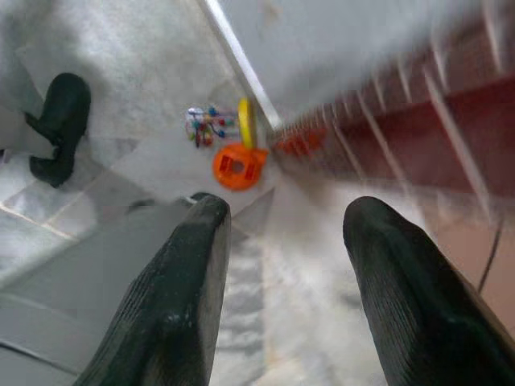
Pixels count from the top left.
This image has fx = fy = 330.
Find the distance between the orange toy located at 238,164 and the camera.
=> 0.619 m
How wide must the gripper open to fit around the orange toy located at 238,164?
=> 0.090 m
